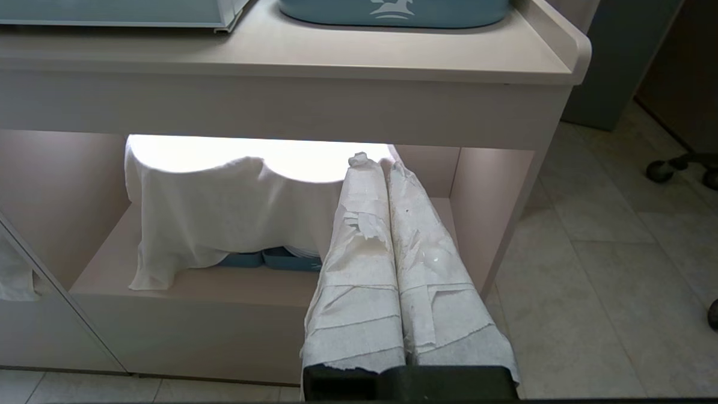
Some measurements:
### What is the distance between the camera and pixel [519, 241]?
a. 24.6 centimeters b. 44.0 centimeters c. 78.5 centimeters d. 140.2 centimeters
d. 140.2 centimeters

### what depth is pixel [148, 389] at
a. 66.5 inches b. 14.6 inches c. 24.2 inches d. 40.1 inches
d. 40.1 inches

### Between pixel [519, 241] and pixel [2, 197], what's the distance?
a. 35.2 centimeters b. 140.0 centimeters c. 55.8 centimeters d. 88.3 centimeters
b. 140.0 centimeters

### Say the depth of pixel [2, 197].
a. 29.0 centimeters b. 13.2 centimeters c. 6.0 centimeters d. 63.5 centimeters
d. 63.5 centimeters

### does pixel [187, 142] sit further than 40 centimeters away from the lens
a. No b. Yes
b. Yes

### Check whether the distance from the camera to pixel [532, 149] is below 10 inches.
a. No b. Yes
a. No

